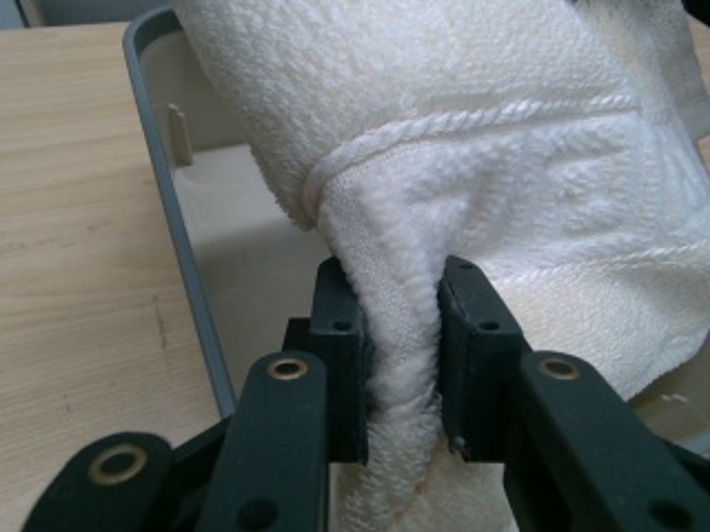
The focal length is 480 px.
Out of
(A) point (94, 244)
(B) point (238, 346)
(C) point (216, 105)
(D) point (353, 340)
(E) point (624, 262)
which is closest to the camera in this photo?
(D) point (353, 340)

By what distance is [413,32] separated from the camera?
3.62 inches

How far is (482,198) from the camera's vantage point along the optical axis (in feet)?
0.33

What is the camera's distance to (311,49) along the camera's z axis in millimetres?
83

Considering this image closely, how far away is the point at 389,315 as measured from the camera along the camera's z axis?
8.8cm

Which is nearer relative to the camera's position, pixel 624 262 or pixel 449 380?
pixel 449 380

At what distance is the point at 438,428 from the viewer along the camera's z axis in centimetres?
9.1

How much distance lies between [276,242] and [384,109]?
18.7cm

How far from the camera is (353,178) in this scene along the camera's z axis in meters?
0.09

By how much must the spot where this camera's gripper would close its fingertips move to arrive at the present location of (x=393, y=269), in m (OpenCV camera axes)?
(-0.001, -0.007, -0.026)

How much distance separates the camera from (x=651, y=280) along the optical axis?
0.13m

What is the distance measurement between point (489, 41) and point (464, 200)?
1.34 inches

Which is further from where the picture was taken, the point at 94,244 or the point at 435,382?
the point at 94,244

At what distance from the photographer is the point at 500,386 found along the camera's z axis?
0.08 meters

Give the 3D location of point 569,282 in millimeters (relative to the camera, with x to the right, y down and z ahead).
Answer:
(53, 4, 121)

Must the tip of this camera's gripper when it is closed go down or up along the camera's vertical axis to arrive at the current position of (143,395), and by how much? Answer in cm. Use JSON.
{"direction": "down", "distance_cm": 4.9}

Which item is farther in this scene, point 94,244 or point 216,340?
point 94,244

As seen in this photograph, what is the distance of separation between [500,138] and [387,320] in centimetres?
4.6

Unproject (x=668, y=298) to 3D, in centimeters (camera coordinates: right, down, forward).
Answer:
(8.5, 0.9, 13.2)

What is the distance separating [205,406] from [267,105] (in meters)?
0.16

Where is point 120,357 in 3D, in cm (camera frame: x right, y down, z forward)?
(-10.6, 4.2, 21.6)

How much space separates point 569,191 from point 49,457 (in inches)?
8.23

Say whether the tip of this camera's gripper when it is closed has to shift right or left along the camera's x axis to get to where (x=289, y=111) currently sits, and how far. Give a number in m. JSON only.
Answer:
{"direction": "left", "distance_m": 0.019}

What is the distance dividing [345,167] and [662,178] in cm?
9.2

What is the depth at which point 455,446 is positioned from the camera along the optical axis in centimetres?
8.4

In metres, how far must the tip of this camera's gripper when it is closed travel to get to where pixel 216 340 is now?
0.05

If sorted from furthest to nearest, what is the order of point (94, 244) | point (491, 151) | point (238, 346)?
point (94, 244), point (238, 346), point (491, 151)
